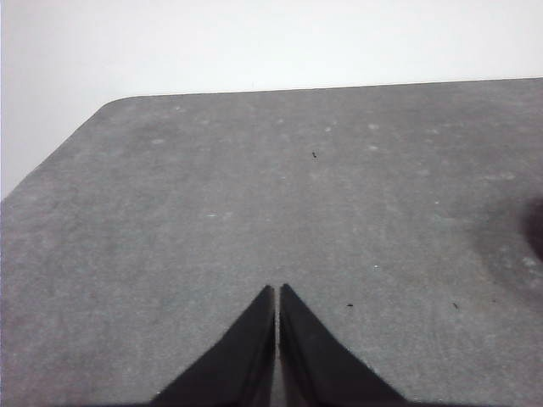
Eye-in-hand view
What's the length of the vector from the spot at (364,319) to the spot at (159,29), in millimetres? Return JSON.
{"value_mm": 587}

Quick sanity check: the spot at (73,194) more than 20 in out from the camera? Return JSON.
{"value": false}

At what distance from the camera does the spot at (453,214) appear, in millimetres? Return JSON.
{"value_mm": 359}

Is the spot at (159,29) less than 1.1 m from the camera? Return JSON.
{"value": true}

